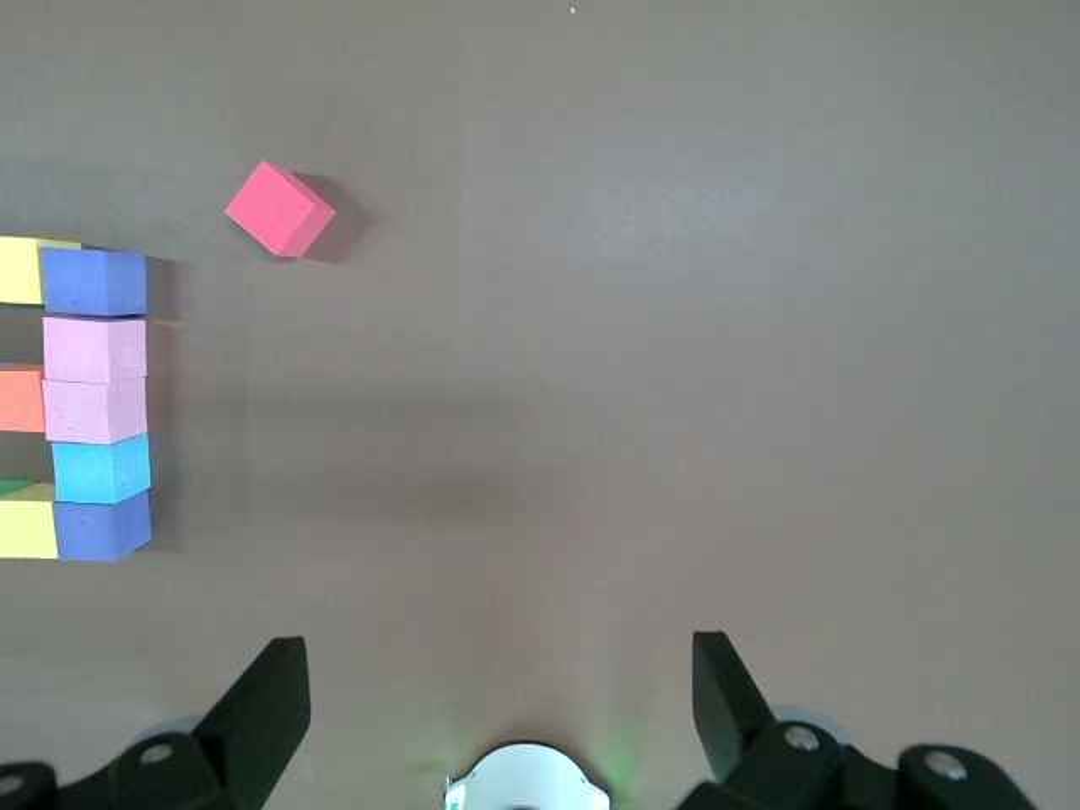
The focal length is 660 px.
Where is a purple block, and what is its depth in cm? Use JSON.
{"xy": [95, 532], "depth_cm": 64.6}
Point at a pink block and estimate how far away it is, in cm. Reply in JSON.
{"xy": [272, 206], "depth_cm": 58.5}
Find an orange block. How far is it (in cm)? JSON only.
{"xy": [21, 380], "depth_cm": 61.9}
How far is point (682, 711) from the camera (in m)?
0.737
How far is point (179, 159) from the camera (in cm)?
63.8
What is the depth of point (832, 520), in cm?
69.3
